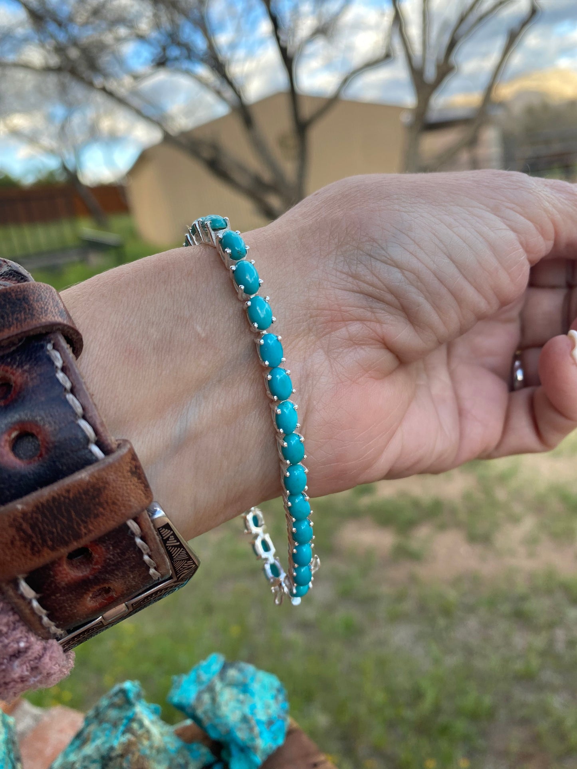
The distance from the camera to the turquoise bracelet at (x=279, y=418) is 156 mm.
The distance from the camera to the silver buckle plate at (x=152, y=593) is 142 mm.
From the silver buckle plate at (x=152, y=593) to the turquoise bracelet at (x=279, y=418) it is 41 mm.
